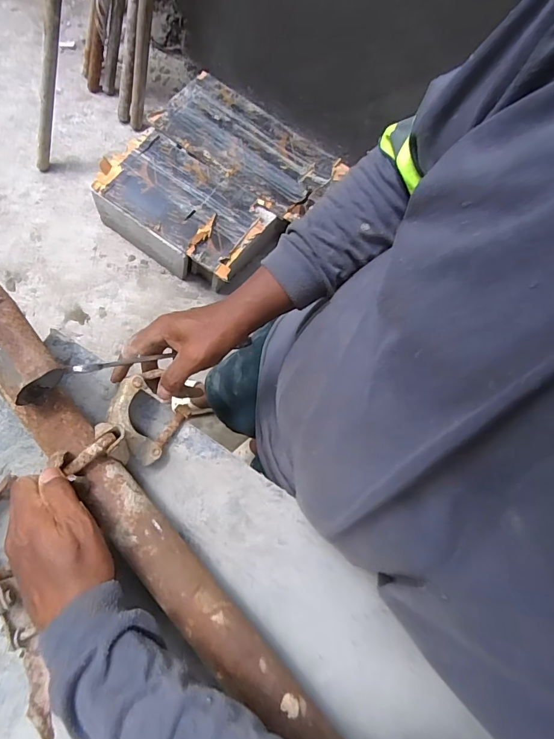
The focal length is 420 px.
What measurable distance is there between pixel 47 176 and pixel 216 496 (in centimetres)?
152.8

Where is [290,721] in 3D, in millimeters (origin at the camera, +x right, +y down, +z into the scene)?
(1, 264, 364)

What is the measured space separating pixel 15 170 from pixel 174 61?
2.711 feet

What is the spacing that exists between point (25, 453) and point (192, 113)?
53.86 inches

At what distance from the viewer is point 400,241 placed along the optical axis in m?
0.28

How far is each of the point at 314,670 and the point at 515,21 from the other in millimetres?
522

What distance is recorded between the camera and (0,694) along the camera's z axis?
0.37 meters

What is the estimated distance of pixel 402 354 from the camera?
270mm

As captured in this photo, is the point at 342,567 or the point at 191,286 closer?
the point at 342,567

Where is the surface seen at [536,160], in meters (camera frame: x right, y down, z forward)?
(0.113, -0.098, 0.204)

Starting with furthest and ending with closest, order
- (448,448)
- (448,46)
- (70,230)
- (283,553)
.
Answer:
(70,230), (448,46), (283,553), (448,448)

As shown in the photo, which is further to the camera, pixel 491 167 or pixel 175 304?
pixel 175 304

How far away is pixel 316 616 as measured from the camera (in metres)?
0.44

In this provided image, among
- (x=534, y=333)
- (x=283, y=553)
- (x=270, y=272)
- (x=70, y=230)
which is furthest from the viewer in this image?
(x=70, y=230)

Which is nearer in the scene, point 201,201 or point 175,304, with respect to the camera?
point 201,201

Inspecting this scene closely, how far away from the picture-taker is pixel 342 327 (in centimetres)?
34.7

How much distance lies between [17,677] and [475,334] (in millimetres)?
465

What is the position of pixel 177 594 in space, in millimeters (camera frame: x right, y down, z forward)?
(-90, 181, 360)

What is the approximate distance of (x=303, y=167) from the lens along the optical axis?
54.19 inches

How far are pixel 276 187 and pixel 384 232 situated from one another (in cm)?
106.8

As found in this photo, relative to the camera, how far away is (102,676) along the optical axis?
0.26 m

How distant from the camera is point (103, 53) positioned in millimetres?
1449

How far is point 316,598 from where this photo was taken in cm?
44.4
